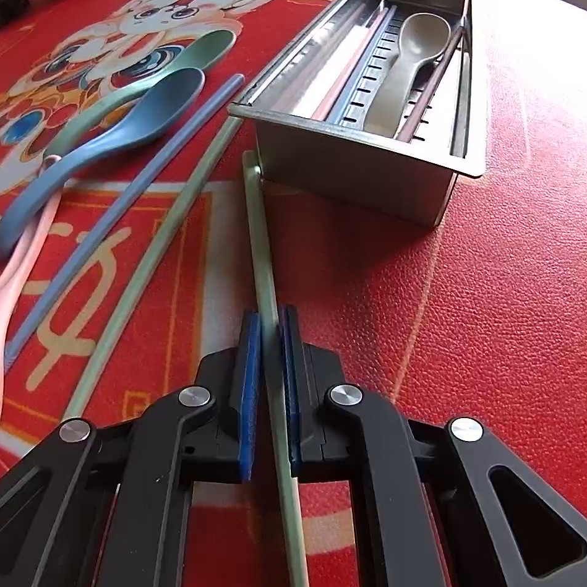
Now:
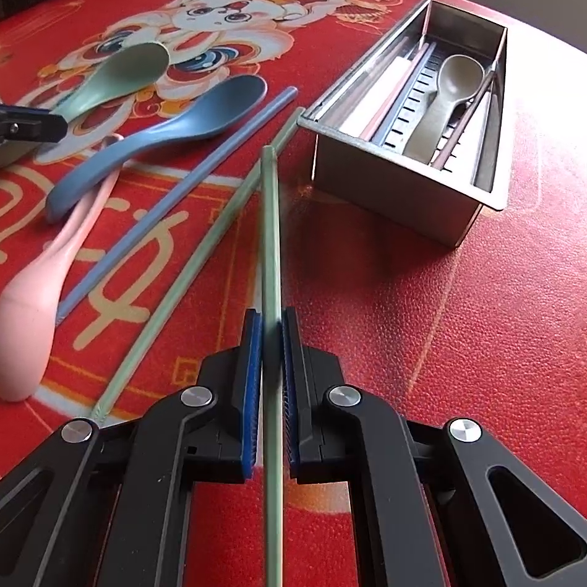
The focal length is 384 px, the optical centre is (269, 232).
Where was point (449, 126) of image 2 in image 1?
[416, 89]
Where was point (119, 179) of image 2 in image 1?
[61, 201]
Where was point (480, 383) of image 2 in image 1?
[478, 386]
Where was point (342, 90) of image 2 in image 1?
[281, 67]
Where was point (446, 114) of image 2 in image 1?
[410, 76]
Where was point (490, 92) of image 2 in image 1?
[460, 50]
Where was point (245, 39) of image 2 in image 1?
[191, 33]
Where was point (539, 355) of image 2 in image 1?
[547, 342]
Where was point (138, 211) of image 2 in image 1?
[81, 234]
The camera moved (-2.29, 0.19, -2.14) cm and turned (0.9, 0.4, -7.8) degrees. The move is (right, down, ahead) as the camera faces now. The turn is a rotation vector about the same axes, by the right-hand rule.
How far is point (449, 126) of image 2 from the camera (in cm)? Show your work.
Match in image 1: (416, 89)
Lens distortion: too large to triangulate
Estimated depth ≈ 23.2 cm
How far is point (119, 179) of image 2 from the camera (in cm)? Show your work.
Match in image 1: (61, 201)
Lens distortion: too large to triangulate
Estimated depth ≈ 20.1 cm
